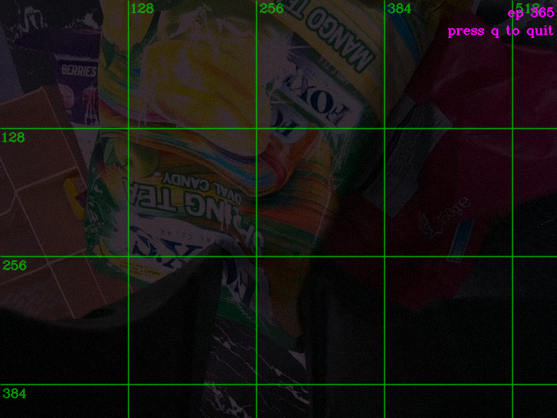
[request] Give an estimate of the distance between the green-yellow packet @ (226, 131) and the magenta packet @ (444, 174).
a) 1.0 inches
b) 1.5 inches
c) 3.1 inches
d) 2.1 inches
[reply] c) 3.1 inches
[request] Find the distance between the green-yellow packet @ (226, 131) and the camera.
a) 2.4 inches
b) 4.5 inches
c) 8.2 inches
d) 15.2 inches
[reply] b) 4.5 inches
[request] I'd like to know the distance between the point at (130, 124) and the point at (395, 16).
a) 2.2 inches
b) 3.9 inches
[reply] b) 3.9 inches
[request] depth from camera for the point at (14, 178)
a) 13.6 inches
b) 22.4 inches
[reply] a) 13.6 inches
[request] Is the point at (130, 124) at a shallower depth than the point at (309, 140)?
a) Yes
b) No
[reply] b) No
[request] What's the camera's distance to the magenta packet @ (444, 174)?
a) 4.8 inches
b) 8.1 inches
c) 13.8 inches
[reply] a) 4.8 inches
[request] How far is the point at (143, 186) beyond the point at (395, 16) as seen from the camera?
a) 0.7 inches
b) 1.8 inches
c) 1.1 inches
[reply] b) 1.8 inches
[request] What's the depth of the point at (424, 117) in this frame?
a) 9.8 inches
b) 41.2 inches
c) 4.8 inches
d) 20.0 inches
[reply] c) 4.8 inches
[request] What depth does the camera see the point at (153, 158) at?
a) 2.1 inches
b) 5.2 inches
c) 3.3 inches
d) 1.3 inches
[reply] b) 5.2 inches
